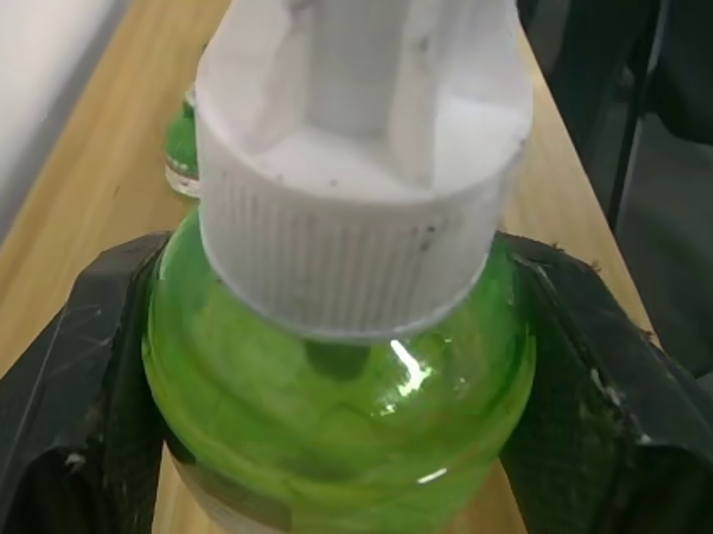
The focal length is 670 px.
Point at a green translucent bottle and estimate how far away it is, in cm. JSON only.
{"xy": [336, 452], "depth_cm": 6.2}
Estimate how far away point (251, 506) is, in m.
0.067
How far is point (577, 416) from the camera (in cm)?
6.3
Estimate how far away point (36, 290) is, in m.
0.298
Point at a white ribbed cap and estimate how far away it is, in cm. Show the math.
Position in the image: (366, 98)
Endpoints: (201, 67), (521, 67)
Apparent size = 521 - 201 = 320 px
Real size ~ 2.8 cm
Depth = focal length * real size / apparent size = 670 * 2.8 / 320 = 5.9 cm
